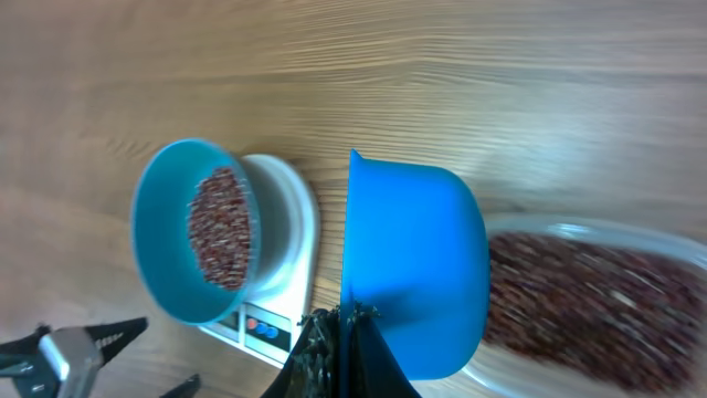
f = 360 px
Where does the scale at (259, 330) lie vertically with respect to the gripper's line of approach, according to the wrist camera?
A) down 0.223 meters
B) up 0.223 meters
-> A)
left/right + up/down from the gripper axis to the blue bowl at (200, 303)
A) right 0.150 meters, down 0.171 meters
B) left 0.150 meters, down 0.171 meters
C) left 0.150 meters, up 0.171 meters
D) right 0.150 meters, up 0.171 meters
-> B)
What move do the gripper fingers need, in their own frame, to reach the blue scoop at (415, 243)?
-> Right 0.018 meters, up 0.020 meters, forward 0.011 meters
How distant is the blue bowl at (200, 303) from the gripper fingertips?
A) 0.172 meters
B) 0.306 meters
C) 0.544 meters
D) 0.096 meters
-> B)
